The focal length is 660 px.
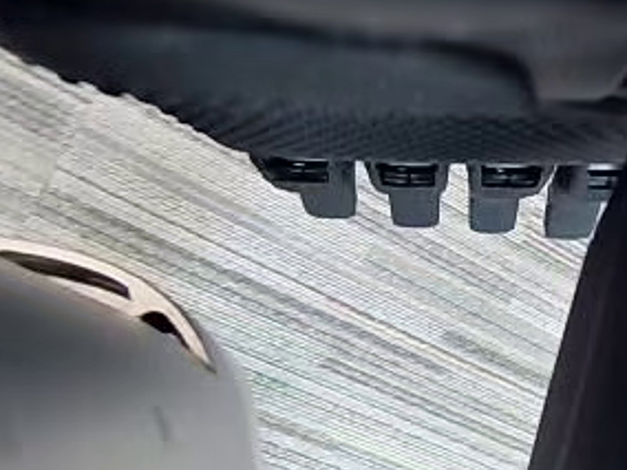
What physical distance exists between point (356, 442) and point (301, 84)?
0.563 metres

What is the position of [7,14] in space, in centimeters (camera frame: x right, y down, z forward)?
(-2.4, -1.8, 6.3)

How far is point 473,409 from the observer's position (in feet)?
1.949

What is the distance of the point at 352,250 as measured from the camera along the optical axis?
1.911ft

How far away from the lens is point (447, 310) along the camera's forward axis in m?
0.590

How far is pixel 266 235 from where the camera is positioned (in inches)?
22.66

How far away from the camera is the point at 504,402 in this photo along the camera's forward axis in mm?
595

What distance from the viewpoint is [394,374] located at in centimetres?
58.8

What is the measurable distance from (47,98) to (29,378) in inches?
17.12

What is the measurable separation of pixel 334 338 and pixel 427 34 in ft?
1.781

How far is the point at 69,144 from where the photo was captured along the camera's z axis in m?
0.562

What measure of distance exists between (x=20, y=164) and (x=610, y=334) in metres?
0.563

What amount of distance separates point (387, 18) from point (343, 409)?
56.2cm

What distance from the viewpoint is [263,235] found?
575 mm

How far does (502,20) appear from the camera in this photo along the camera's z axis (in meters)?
0.049

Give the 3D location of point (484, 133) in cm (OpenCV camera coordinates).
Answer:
(1.7, -1.0, 6.5)

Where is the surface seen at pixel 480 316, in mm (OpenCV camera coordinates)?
(152, 75, 592)

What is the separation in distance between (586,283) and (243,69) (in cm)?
3.6
